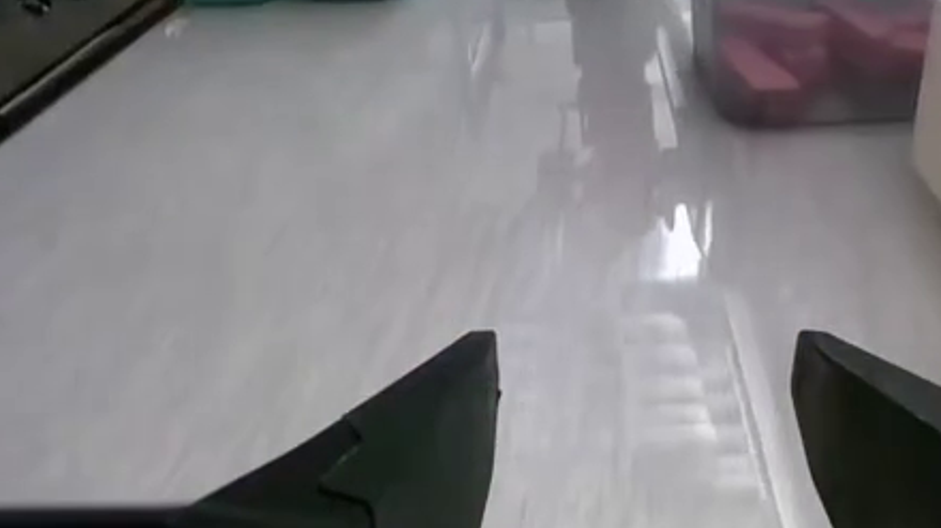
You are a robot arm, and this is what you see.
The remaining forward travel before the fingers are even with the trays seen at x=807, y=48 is 283 mm.
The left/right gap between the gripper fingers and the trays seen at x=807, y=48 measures 115 mm to the right.
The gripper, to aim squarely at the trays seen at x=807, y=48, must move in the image up.
